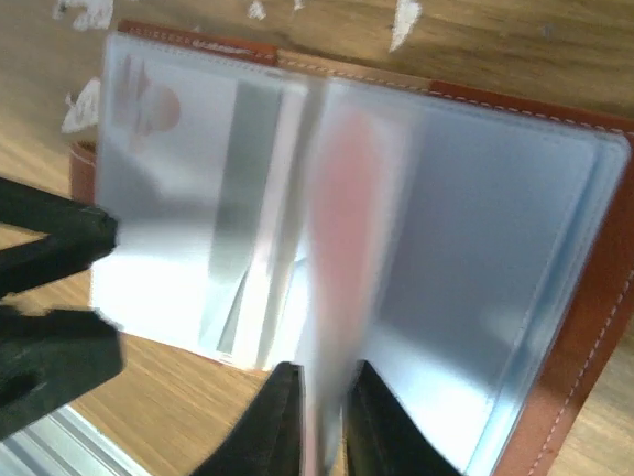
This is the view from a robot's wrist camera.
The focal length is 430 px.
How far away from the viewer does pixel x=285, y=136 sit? 115 mm.
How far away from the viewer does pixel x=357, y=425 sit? 78 mm.
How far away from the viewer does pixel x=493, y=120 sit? 93 mm.
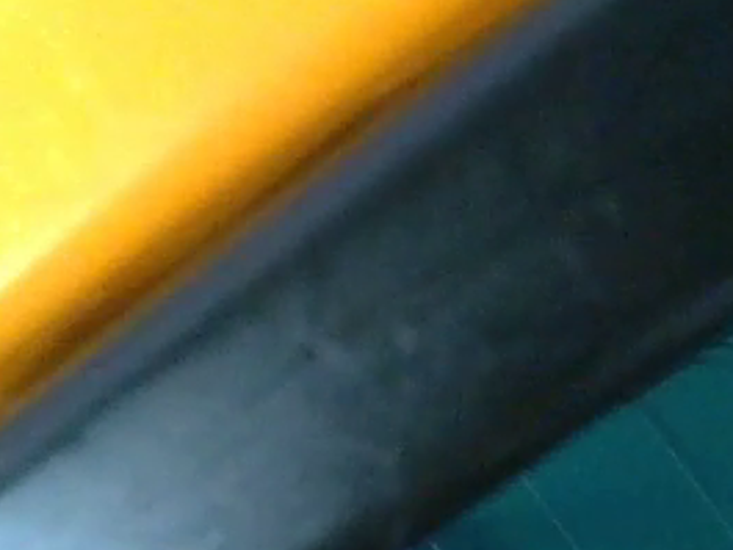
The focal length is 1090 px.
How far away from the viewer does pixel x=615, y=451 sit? 89 mm.
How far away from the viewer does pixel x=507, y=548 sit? 91 mm.
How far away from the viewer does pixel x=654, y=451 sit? 89 mm.
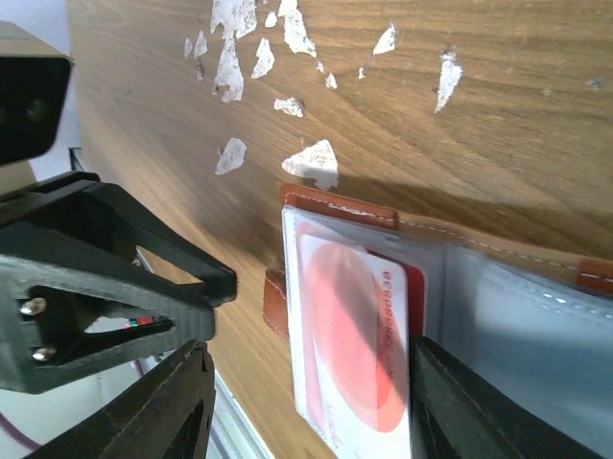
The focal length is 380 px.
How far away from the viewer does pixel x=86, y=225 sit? 168 mm.
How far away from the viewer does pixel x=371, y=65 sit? 115 mm.
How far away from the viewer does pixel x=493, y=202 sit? 92 mm.
